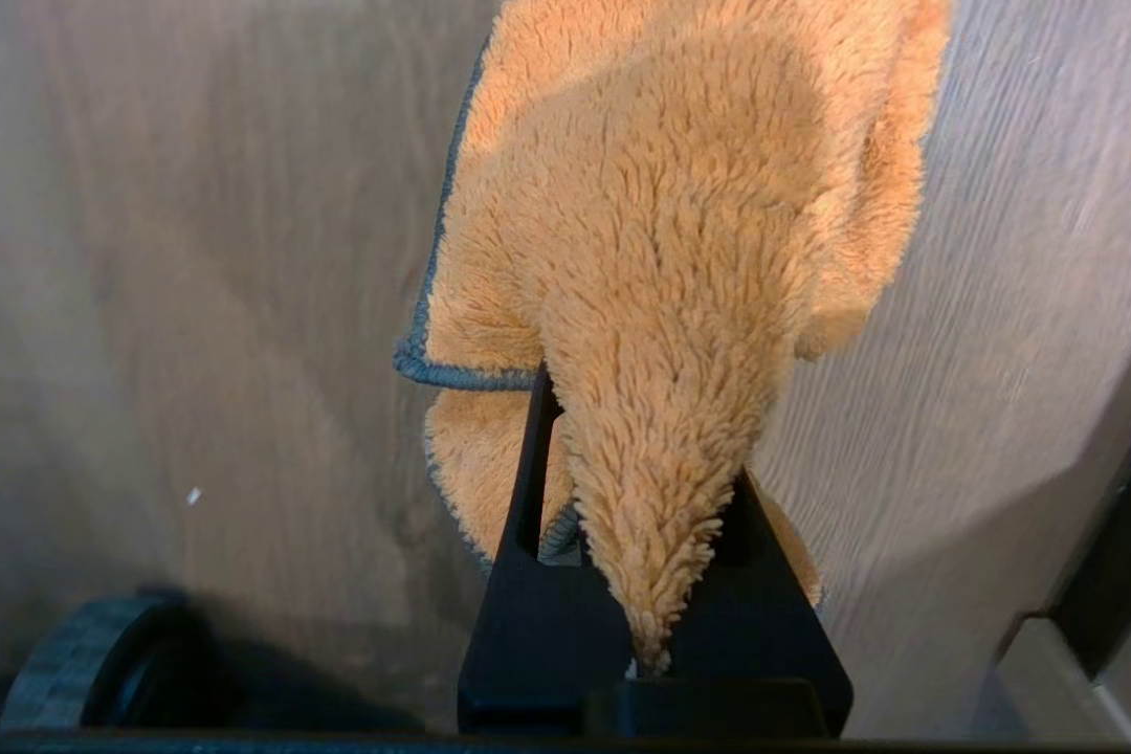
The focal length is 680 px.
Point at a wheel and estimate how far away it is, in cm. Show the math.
Position in the image: (119, 671)
Edges: (26, 663), (217, 660)
Apparent size = sqrt((217 - 26)^2 + (663 - 660)^2) = 191 px
Real size: about 13.4 cm
Distance = focal length * real size / apparent size = 680 * 13.4 / 191 = 47.7 cm
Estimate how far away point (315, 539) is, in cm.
48.3
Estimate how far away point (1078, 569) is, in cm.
44.6
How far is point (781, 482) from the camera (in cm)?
43.8
